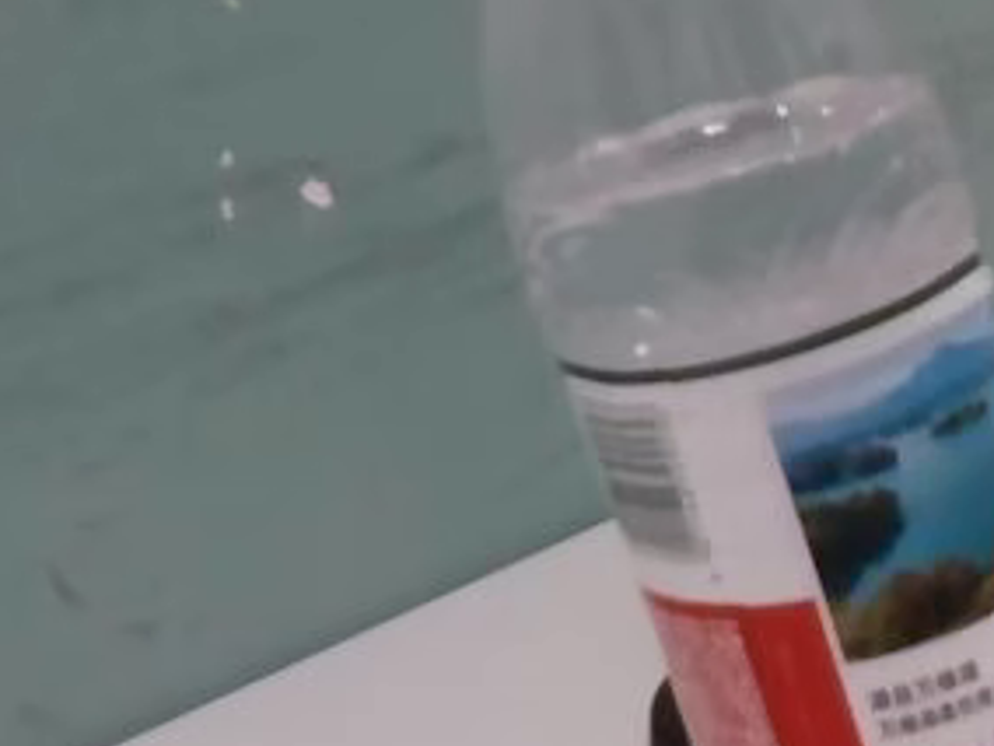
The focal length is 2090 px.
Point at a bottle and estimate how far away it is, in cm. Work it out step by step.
Location: (733, 173)
Opposite edges: (550, 346), (971, 225)
Apparent size = √((971 − 550)² + (346 − 225)²) = 438 px
Real size ≈ 6.0 cm
Depth = focal length × real size / apparent size = 2090 × 6.0 / 438 = 28.6 cm
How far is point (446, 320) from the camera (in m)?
0.607
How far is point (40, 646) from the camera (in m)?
0.581
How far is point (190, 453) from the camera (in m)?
0.588
